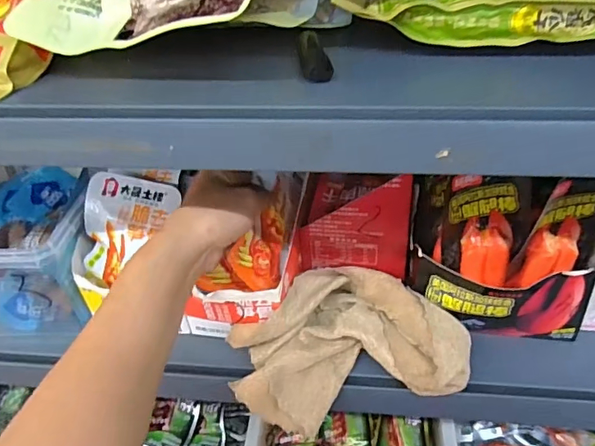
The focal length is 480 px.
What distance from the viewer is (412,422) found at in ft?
1.87

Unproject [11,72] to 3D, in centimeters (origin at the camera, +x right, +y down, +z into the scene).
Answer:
(-18.0, -9.5, 31.2)

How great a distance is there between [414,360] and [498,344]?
0.17 meters

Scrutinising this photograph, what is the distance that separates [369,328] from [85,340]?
221mm

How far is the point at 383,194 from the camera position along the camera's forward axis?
1.312 feet

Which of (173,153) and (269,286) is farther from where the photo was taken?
(269,286)

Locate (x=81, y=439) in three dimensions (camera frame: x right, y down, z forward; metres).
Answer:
(-0.114, 0.114, 0.257)

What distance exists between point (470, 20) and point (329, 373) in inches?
11.56

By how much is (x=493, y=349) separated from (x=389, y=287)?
17.5cm

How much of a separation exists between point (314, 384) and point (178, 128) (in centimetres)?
25.1

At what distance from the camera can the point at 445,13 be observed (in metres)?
0.30

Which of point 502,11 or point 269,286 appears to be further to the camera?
point 269,286

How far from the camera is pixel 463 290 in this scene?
0.39 m

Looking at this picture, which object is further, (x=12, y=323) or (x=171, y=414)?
(x=171, y=414)

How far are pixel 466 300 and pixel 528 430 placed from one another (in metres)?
0.28

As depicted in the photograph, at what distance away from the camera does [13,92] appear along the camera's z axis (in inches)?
12.27

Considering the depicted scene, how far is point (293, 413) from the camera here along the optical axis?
0.40m

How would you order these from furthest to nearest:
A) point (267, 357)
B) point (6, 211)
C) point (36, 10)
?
point (6, 211) > point (267, 357) > point (36, 10)

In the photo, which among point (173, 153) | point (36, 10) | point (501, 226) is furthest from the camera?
point (501, 226)

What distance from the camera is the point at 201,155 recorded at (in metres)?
0.29

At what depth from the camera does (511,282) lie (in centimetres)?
37.6

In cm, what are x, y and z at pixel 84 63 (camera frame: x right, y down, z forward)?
(-14.5, -10.9, 33.6)

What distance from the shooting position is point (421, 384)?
15.35 inches
